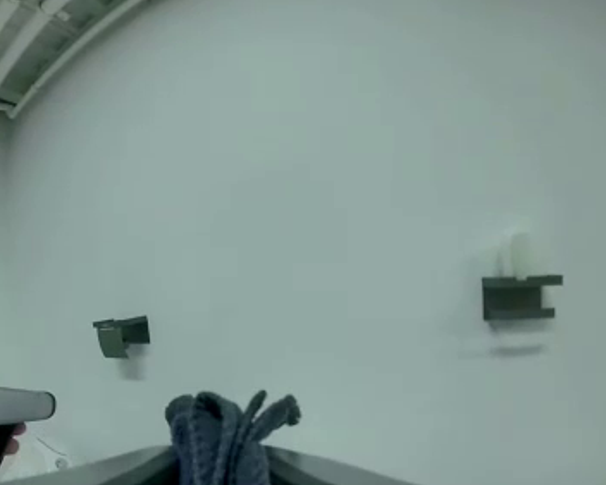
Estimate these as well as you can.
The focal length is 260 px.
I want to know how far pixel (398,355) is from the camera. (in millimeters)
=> Seen from the camera, pixel (398,355) lies at a depth of 609 mm.
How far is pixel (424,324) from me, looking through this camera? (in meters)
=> The z-distance from the camera to pixel (424,324) is 0.613 m.
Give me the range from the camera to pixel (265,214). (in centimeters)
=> The distance from the camera to pixel (265,214) is 71.0 cm.
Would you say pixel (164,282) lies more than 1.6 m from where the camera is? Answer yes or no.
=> No.
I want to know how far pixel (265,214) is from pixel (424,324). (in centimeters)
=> Pixel (424,324) lies at a distance from pixel (265,214) of about 47.7 cm.
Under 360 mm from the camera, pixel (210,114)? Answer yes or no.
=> No.
